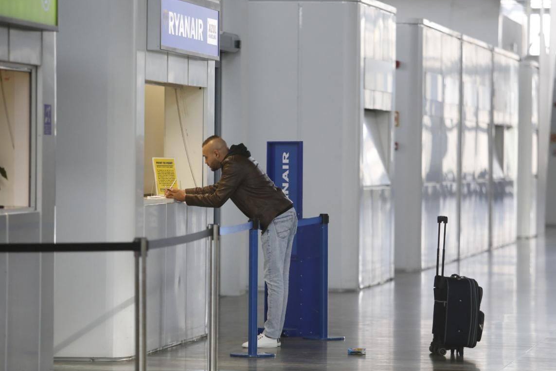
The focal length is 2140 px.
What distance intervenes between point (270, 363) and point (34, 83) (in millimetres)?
3418

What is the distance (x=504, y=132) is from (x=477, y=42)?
6.57 meters

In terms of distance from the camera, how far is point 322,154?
84.8ft

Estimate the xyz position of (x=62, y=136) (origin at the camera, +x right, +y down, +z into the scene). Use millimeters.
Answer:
(-1600, -366, 15882)

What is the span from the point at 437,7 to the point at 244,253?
55.9 ft

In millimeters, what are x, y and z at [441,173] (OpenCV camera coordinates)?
(2556, -186, 33534)

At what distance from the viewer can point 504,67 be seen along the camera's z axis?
142ft

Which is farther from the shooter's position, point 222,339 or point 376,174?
point 376,174

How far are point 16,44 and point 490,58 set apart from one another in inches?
1101

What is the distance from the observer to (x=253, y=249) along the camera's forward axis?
15.9 m

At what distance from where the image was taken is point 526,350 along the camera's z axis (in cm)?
1747

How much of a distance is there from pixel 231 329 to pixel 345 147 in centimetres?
676

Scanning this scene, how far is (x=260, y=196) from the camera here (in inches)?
657

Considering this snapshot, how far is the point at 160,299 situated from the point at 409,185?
1476 centimetres

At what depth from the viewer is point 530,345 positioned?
1794 centimetres

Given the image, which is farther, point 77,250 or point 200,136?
point 200,136

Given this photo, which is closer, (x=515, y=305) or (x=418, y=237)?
(x=515, y=305)

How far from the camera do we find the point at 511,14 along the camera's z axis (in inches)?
1832

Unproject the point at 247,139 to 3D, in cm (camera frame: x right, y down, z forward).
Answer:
(-36, -55, 2553)

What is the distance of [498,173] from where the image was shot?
42.8 meters

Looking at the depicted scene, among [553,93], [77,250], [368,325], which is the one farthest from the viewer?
[553,93]

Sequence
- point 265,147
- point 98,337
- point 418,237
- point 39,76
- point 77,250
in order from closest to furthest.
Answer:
point 77,250
point 39,76
point 98,337
point 265,147
point 418,237

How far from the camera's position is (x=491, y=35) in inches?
1692
